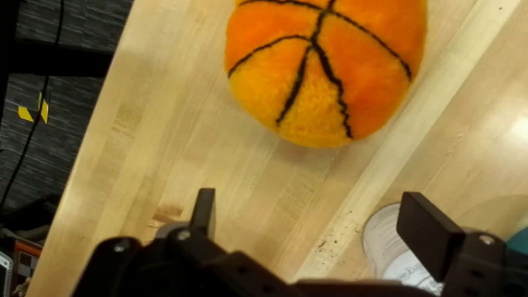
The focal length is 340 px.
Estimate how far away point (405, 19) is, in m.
0.19
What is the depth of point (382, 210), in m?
0.31
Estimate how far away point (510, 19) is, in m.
0.26
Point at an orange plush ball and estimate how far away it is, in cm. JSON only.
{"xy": [323, 55], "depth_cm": 19.2}
